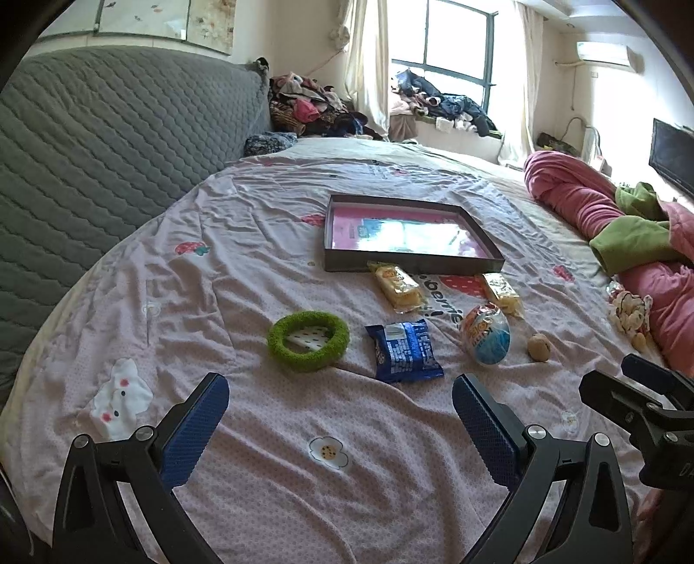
xyz of the blue foil snack packet relative to the camera, in centimeters, axes x right, y down, z forward.
Answer:
(6.0, 4.8, 25.9)
